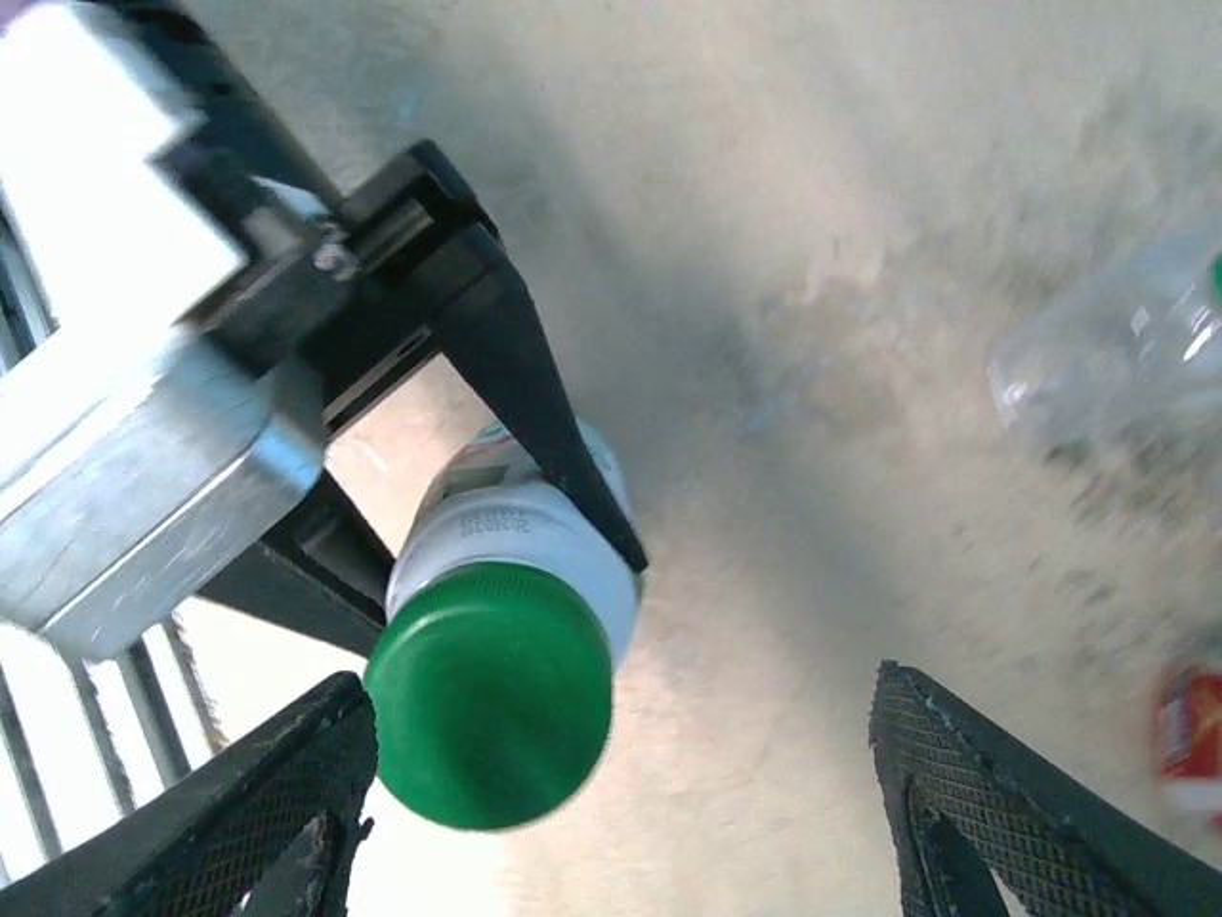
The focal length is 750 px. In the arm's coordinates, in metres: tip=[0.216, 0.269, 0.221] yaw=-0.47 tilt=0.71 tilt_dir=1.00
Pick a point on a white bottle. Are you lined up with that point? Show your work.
White bottle: at (510, 600)
Where the gripper would land if it went straight down: (613, 695)
Error right in the image ≈ -0.016 m
Error up in the image ≈ 0.013 m
Image right, in the arm's axes = (cos(yaw), sin(yaw)) = (cos(-0.47), sin(-0.47)) = (0.892, -0.453)
Image up, in the arm's axes = (-sin(yaw), cos(yaw)) = (0.453, 0.892)
Move = error right × image right + error up × image up = -0.016 × (0.892, -0.453) + 0.013 × (0.453, 0.892) = (-0.008, 0.019) m
Target = tip + move = (0.216, 0.269) + (-0.008, 0.019) = (0.208, 0.288) m
Distance to move = √((-0.008)² + 0.019²) = 0.021 m
Lined up (within 0.02 m)? 0.021 ≥ 0.02, so no
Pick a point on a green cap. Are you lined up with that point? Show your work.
Green cap: at (489, 673)
Where the gripper would land if it went straight down: (613, 695)
Error right in the image ≈ -0.018 m
Error up in the image ≈ 0.003 m
Image right, in the arm's axes = (cos(yaw), sin(yaw)) = (cos(-0.47), sin(-0.47)) = (0.892, -0.453)
Image up, in the arm's axes = (-sin(yaw), cos(yaw)) = (0.453, 0.892)
Move = error right × image right + error up × image up = -0.018 × (0.892, -0.453) + 0.003 × (0.453, 0.892) = (-0.015, 0.011) m
Target = tip + move = (0.216, 0.269) + (-0.015, 0.011) = (0.201, 0.280) m
Distance to move = √((-0.015)² + 0.011²) = 0.019 m
Lined up (within 0.02 m)? 0.019 < 0.02, so yes
